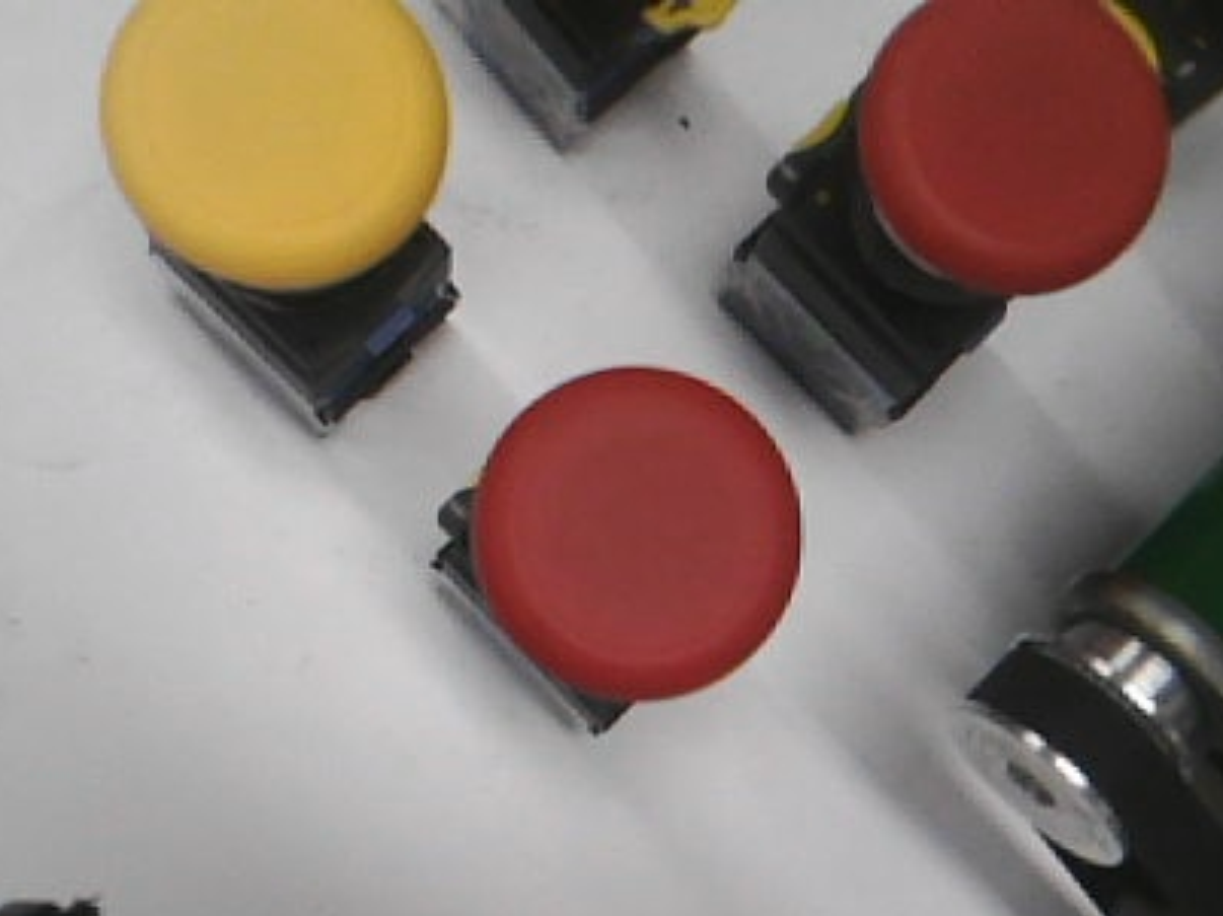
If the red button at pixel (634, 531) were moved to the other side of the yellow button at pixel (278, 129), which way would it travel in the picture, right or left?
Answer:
left
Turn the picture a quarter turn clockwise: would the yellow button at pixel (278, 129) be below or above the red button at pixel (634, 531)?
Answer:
above
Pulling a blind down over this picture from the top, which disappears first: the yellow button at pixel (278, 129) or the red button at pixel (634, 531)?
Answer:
the yellow button
